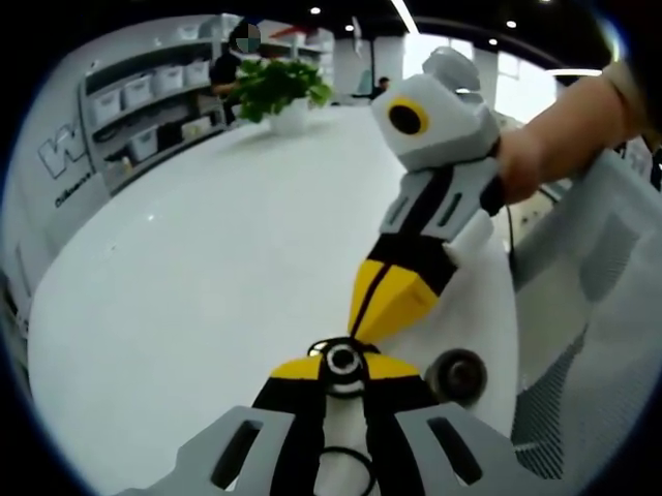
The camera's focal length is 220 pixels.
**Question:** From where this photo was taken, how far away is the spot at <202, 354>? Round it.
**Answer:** 14 centimeters

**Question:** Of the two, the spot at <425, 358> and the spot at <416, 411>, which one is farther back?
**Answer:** the spot at <425, 358>

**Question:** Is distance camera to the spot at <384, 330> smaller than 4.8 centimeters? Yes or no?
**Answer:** no

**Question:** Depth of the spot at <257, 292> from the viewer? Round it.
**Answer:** 18 centimeters

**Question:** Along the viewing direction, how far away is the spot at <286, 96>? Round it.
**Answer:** 53 centimeters

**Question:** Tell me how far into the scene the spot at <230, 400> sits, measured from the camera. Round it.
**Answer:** 11 centimeters

